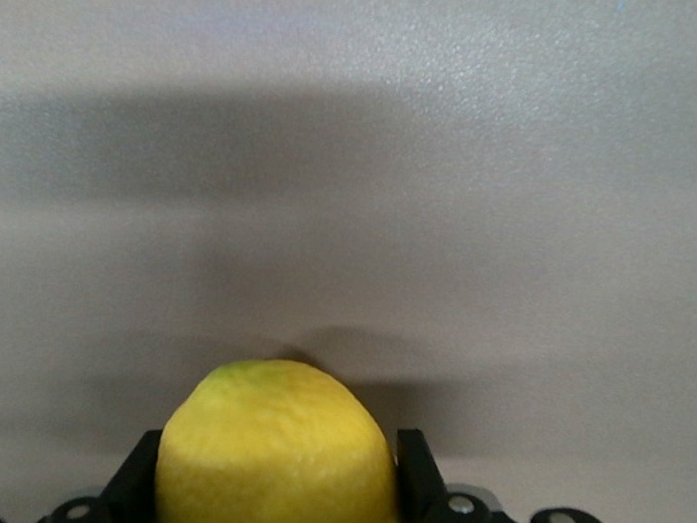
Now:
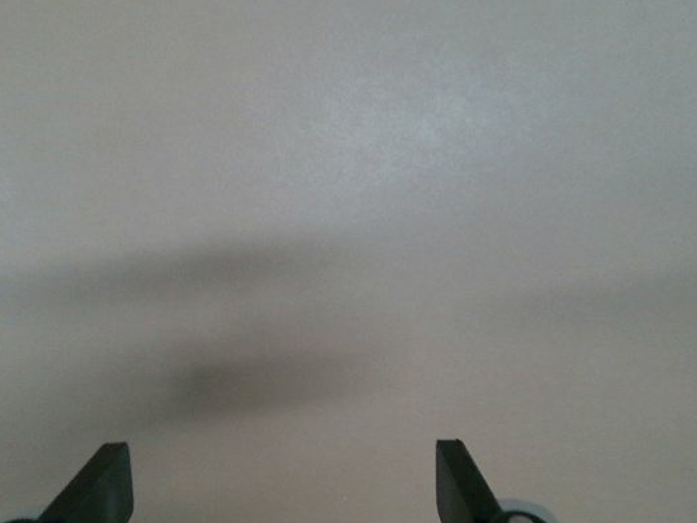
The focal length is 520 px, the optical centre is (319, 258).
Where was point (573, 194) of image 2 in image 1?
out of view
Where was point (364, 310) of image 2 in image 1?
out of view
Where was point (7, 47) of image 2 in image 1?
out of view
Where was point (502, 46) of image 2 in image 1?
out of view
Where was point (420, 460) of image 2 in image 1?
out of view
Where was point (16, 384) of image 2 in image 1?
out of view
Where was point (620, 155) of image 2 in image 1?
out of view
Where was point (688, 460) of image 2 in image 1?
out of view
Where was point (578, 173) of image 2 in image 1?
out of view
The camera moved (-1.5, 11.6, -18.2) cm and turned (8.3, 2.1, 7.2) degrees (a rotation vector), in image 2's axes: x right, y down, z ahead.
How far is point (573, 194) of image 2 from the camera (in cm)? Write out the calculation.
Match in image 1: out of view, so can't triangulate
Depth ~ 34.0 cm
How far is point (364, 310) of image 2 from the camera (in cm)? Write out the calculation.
Match in image 1: out of view, so can't triangulate
Depth ~ 34.8 cm
